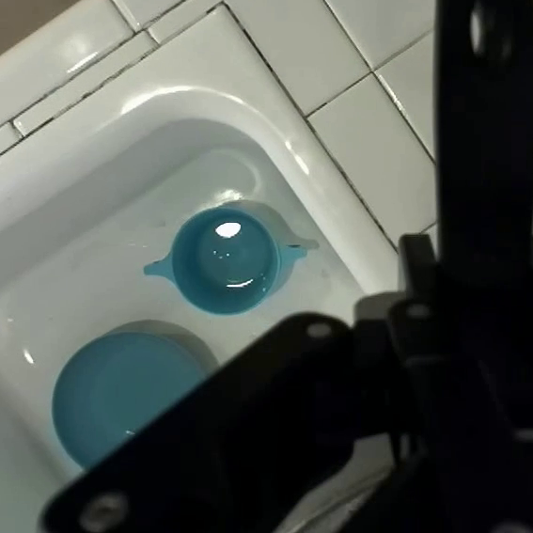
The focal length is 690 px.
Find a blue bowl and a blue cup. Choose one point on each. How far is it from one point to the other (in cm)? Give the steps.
Blue bowl: pixel (131, 374), depth ≈ 66.4 cm
Blue cup: pixel (227, 266), depth ≈ 64.4 cm
Offset in the image plane ≈ 14.3 cm
Depth offset = 66.4 − 64.4 = 2.0 cm
Straight-line distance = √(offset in the image plane² + depth offset²) = √(14.3² + 2.0²) = 14.4 cm
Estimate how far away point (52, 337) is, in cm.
66.4
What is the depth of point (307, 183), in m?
0.479
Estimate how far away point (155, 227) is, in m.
0.659
